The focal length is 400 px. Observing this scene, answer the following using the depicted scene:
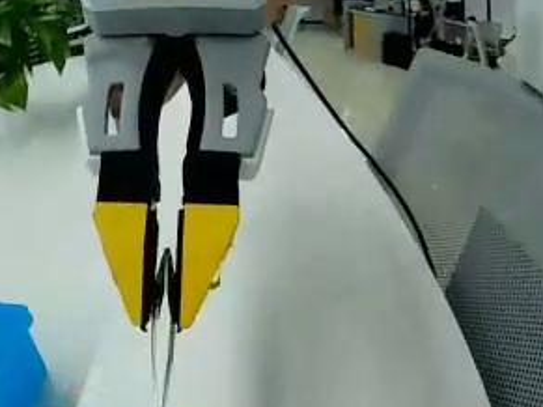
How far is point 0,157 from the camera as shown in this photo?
536mm

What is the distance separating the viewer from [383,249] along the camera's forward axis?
334 mm

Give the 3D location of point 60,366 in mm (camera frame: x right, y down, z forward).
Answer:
(-130, 104, 208)

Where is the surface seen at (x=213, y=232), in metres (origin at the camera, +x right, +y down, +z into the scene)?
(-0.021, 0.010, 0.141)

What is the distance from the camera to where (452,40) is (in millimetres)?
5110

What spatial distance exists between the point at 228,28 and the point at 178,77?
47 millimetres

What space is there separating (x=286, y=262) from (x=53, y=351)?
0.189 meters

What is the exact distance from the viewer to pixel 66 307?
10.10 inches

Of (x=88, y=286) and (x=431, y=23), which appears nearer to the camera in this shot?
(x=88, y=286)

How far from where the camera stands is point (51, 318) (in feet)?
0.801

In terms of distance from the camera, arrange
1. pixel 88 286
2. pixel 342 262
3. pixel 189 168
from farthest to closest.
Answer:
pixel 342 262 → pixel 88 286 → pixel 189 168

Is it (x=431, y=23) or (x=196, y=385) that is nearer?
(x=196, y=385)

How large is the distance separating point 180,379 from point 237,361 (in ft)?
0.122

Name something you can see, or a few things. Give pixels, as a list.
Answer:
- tweezers (161, 344)
- grey mesh chair (540, 327)

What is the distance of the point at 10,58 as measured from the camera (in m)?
0.527

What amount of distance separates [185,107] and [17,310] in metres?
0.574

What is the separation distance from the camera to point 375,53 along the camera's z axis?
5320 mm

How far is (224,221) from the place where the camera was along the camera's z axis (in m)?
0.142
